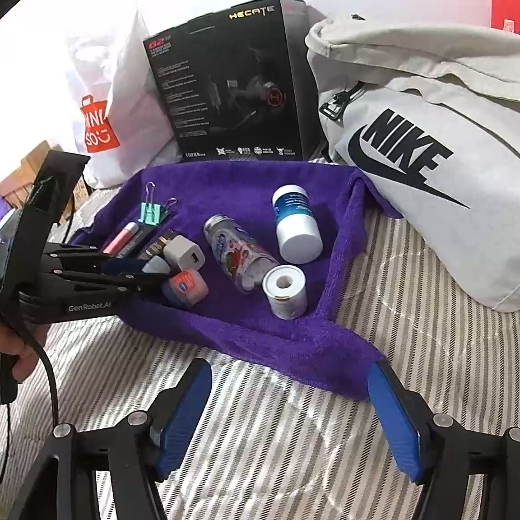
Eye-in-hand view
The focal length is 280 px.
The physical width of the small white roll at <283, 285> comes out to 1.1 inches.
The scene depth at the small white roll at <283, 285> is 8.0 inches.
